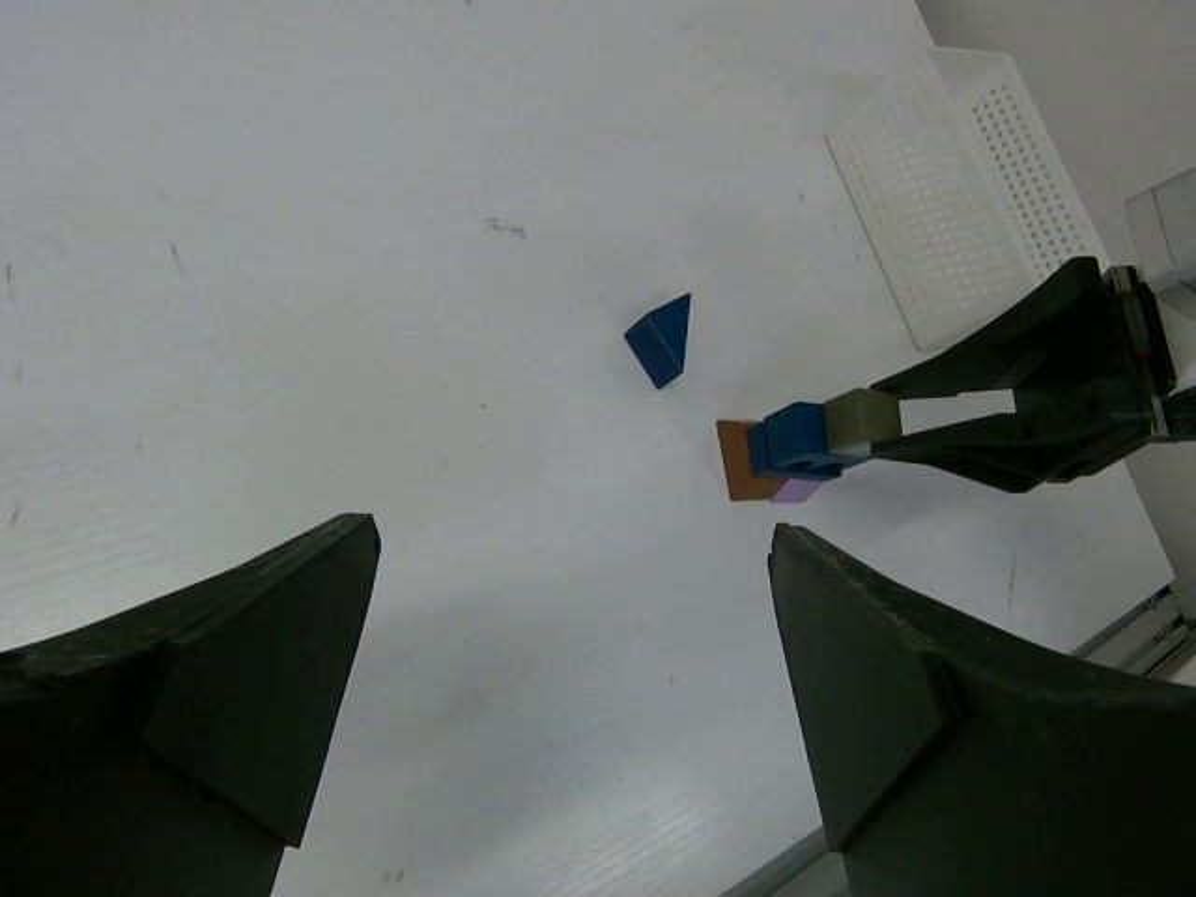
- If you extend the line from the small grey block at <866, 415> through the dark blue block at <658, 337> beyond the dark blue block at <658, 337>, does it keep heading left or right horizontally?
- Left.
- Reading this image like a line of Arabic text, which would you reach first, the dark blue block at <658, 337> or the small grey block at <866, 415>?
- The small grey block.
